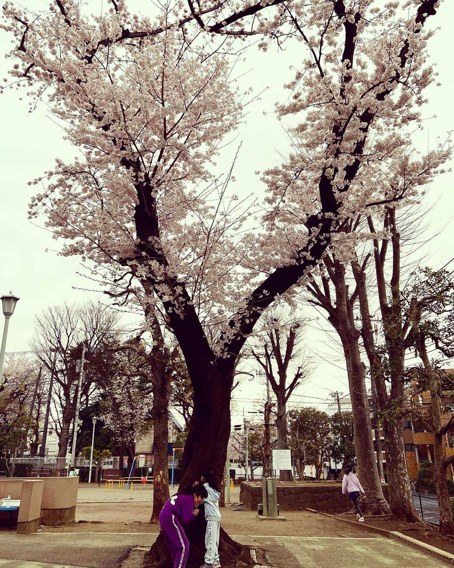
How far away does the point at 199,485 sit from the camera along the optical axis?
18.7 feet

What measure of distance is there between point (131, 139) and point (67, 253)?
231 cm

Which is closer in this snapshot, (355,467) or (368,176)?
(368,176)

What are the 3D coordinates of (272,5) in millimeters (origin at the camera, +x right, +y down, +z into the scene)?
(635, -3916, 6043)

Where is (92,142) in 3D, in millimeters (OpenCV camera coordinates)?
(-2147, -2262, 6871)

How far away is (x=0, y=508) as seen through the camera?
27.8 ft

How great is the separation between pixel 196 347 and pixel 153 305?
1.25 meters

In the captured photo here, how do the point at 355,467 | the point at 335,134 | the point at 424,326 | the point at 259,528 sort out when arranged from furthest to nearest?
the point at 355,467 → the point at 259,528 → the point at 424,326 → the point at 335,134

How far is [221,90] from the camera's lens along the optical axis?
7.00 meters

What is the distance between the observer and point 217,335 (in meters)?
7.40

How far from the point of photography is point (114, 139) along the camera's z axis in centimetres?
669

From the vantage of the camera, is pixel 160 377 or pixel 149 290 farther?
pixel 160 377

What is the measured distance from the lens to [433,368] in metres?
7.77

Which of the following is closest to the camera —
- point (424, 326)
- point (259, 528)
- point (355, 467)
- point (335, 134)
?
point (335, 134)

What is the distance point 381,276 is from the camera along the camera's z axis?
38.9 feet

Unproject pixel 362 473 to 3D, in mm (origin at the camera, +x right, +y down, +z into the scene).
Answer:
(3673, 5158, 11680)

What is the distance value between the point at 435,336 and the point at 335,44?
17.4 ft

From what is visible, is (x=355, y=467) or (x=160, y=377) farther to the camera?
(x=355, y=467)

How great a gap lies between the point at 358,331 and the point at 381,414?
4695 mm

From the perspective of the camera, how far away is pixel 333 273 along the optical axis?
1324 cm

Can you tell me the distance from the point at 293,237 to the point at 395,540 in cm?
595

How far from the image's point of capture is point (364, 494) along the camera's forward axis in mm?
11570

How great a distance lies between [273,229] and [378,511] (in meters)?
8.35
